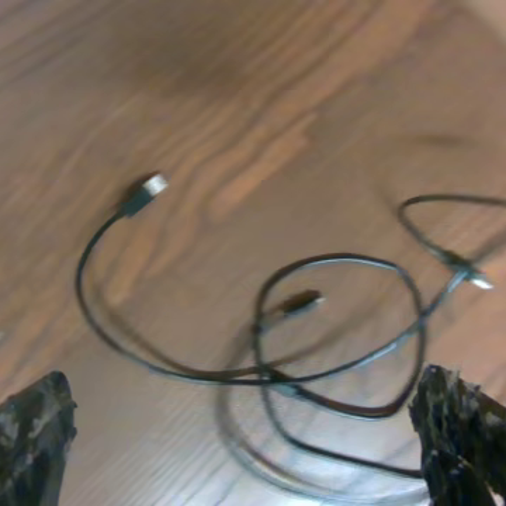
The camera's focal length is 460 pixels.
How far does the hand need to go straight ahead to be even with the small plug seen at (149, 187)? Answer in mm.
About 282 millimetres along the axis.
To center the gripper on the small plug seen at (149, 187), go left or right?
My answer: left.
